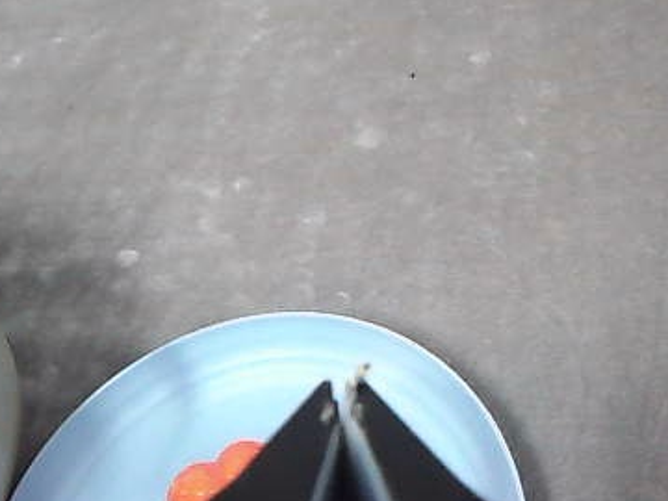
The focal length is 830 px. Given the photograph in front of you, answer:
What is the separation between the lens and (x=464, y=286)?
1.255ft

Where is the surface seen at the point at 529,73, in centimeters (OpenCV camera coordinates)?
(11.0, -10.0, 46.9)

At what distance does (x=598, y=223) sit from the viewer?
388 mm

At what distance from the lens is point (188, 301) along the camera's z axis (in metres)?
0.414

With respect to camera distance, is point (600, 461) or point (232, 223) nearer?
point (600, 461)

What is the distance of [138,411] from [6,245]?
16.4cm

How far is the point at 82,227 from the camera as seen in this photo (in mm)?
468

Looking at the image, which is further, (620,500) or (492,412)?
(492,412)

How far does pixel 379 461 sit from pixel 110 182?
415mm

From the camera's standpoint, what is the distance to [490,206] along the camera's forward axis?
1.345 ft

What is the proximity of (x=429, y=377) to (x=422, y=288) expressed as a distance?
2.48 inches

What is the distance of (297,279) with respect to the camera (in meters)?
0.409

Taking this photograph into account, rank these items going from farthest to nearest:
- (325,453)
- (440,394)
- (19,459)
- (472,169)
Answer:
(472,169) → (19,459) → (440,394) → (325,453)

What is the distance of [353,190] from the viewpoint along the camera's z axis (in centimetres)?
44.0

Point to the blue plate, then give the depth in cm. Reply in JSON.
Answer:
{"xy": [216, 392], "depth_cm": 36.8}

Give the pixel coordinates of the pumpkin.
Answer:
(208, 488)

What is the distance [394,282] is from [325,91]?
157mm

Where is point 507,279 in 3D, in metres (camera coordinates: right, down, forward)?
(0.079, 0.013, 0.380)

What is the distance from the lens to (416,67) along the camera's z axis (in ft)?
1.627
